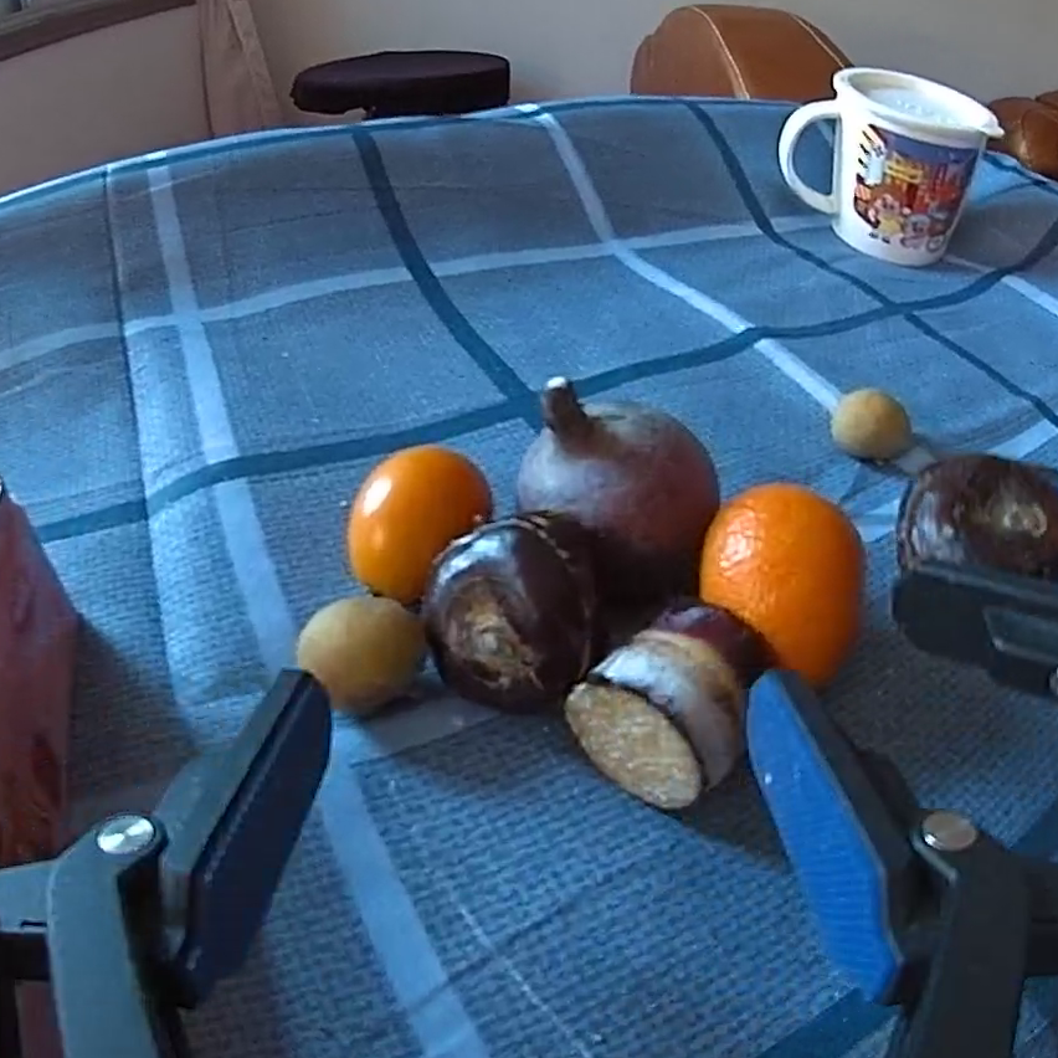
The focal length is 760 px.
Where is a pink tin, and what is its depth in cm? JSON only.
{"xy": [3, 631], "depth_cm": 12.9}
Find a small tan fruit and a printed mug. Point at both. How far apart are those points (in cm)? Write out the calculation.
Small tan fruit: at (363, 656), depth ~ 15.4 cm
Printed mug: at (903, 184), depth ~ 35.5 cm
Difference in the image plane ~ 30.7 cm
Depth difference = 35.5 - 15.4 = 20.1 cm
Total distance = sqrt(difference in the image plane**2 + depth difference**2) = sqrt(30.7**2 + 20.1**2) = 36.7 cm
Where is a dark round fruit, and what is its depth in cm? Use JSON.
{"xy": [512, 612], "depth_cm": 15.3}
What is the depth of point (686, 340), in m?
0.30
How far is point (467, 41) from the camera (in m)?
2.10
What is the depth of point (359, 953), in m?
0.12
